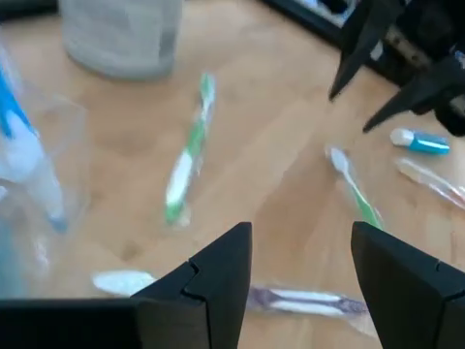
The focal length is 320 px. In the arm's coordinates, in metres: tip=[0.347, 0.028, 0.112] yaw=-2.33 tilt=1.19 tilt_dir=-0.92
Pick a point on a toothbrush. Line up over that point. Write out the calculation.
Toothbrush: pixel (188, 161)
Going straight down, the gripper lands at: (213, 342)
Offset right in the picture ≈ -0.043 m
Offset up in the picture ≈ 0.127 m
Picture right, in the arm's axes = (cos(yaw), sin(yaw)) = (cos(-2.33), sin(-2.33)) = (-0.688, -0.725)
Picture up, in the arm's axes = (-sin(yaw), cos(yaw)) = (0.725, -0.688)
Move = offset right × picture right + offset up × picture up = -0.043 × (-0.688, -0.725) + 0.127 × (0.725, -0.688) = (0.122, -0.056) m
Target = tip + move = (0.347, 0.028) + (0.122, -0.056) = (0.469, -0.028) m
Distance to move = √(0.122² + (-0.056)²) = 0.134 m
Lined up before moving (within 0.02 m)? 0.134 ≥ 0.02, so no
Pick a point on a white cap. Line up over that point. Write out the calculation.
White cap: pixel (401, 136)
Going straight down, the gripper lands at: (213, 342)
Offset right in the picture ≈ 0.209 m
Offset up in the picture ≈ 0.275 m
Picture right, in the arm's axes = (cos(yaw), sin(yaw)) = (cos(-2.33), sin(-2.33)) = (-0.688, -0.725)
Picture up, in the arm's axes = (-sin(yaw), cos(yaw)) = (0.725, -0.688)
Move = offset right × picture right + offset up × picture up = 0.209 × (-0.688, -0.725) + 0.275 × (0.725, -0.688) = (0.056, -0.341) m
Target = tip + move = (0.347, 0.028) + (0.056, -0.341) = (0.403, -0.313) m
Distance to move = √(0.056² + (-0.341)²) = 0.346 m
Lined up before moving (within 0.02 m)? 0.346 ≥ 0.02, so no
